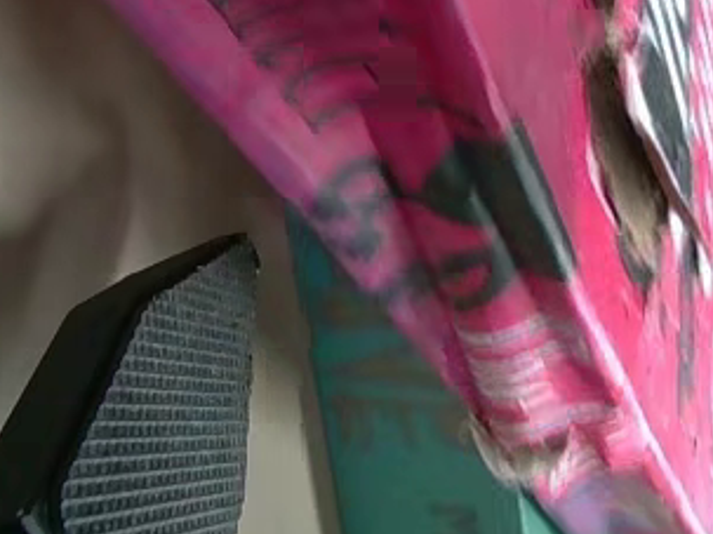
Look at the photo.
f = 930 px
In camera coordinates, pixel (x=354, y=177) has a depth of 8.3cm.
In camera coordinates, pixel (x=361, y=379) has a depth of 15.5cm.
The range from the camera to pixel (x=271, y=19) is 7.0cm.
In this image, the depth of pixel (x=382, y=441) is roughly 15.7cm.
